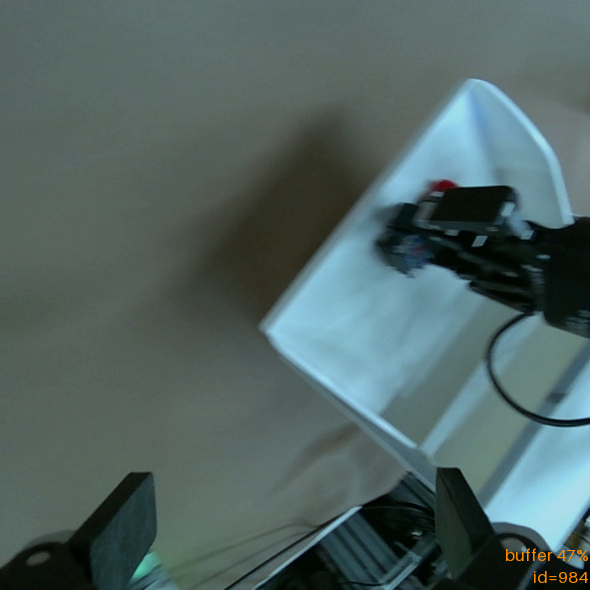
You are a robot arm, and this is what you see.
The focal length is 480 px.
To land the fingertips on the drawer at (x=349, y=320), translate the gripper 2.9 cm to the right, 2.1 cm up and 27.1 cm forward.
